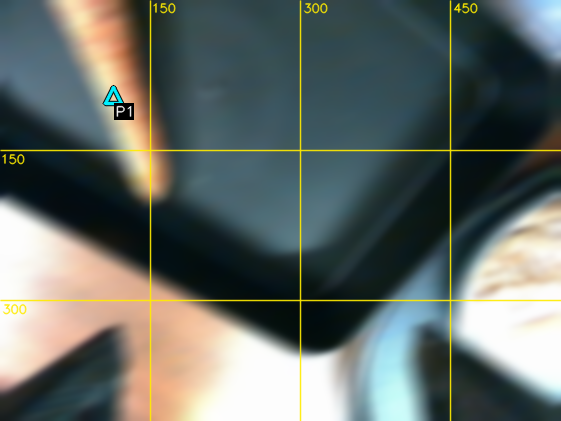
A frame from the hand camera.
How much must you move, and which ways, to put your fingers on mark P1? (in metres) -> left 0.073, up 0.043, forward 0.111
